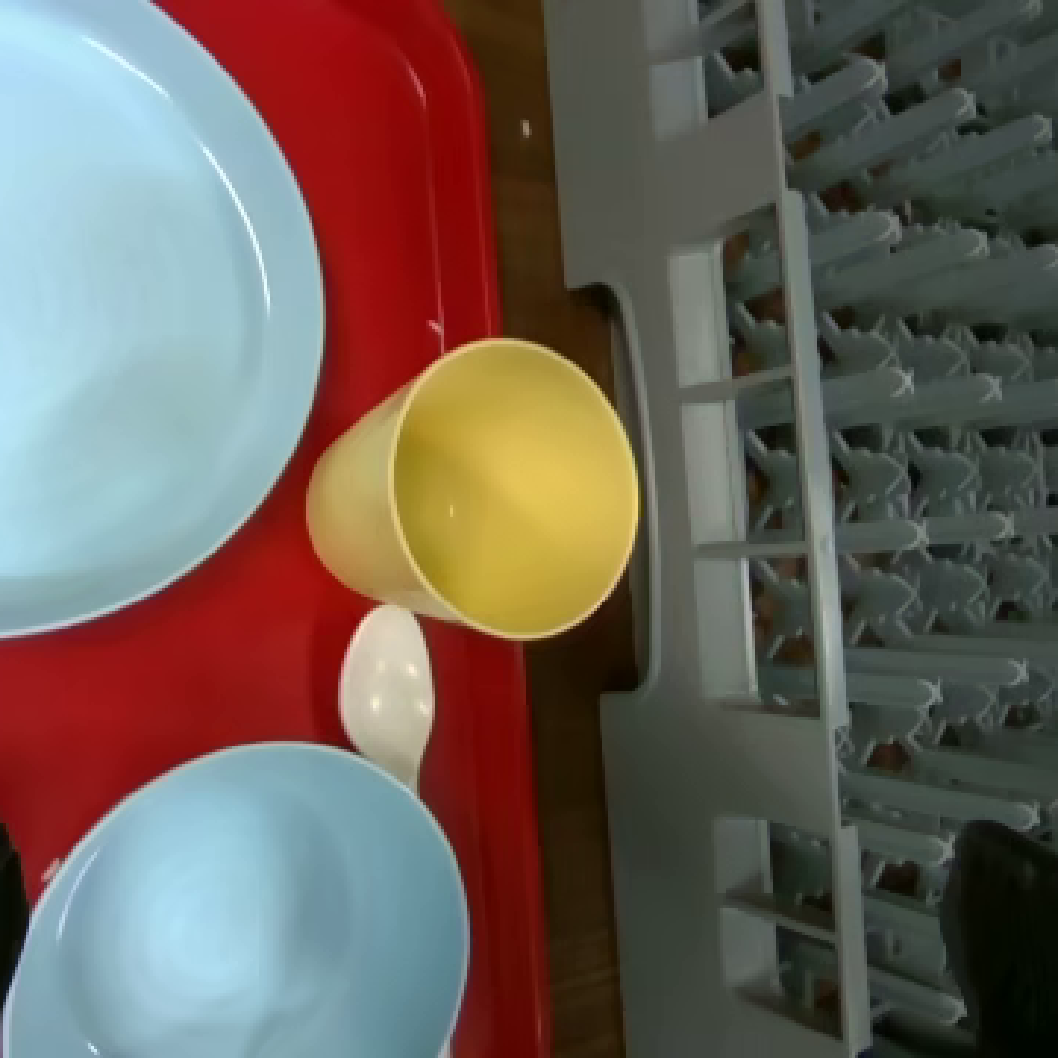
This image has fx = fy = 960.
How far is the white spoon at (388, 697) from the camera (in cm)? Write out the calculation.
Real size ~ 3.0 cm
Endpoints: (339, 697), (433, 697)
Apparent size = 433 - 339 = 94 px
Depth = focal length * real size / apparent size = 960 * 3.0 / 94 = 30.6 cm
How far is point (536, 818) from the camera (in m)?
0.323
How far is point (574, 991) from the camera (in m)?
0.343
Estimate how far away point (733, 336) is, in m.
0.315
